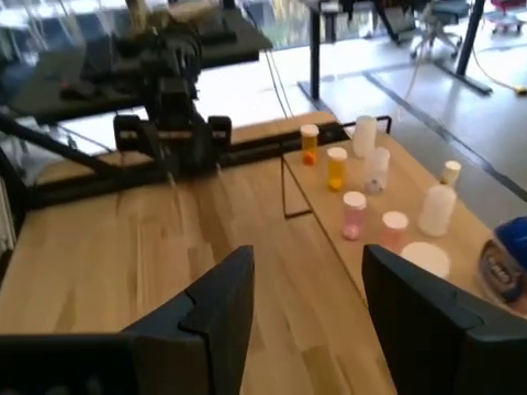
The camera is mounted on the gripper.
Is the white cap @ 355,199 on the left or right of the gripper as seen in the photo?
For the white cap @ 355,199, it's right.

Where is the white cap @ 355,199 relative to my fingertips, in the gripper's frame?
The gripper should go 3.1 inches right, 3.8 inches down and 12.1 inches forward.

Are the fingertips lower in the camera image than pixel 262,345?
No.

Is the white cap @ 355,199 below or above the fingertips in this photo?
In the photo, the white cap @ 355,199 is above the fingertips.

